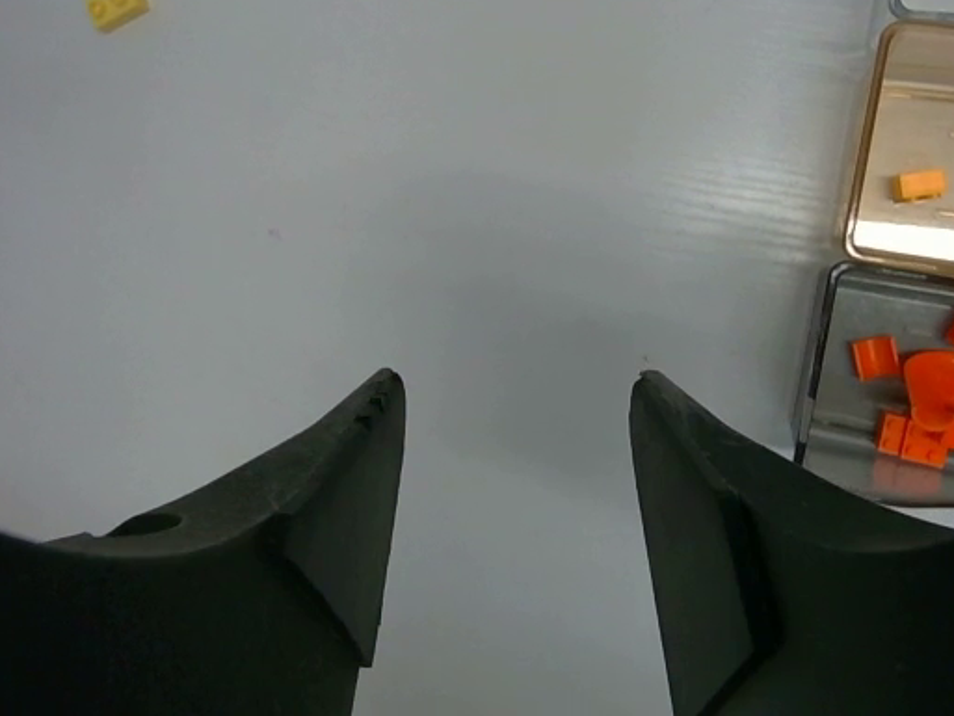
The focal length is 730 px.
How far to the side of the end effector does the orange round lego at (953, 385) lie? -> Right: 16.5 cm.
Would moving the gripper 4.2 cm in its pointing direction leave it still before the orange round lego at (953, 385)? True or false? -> True.
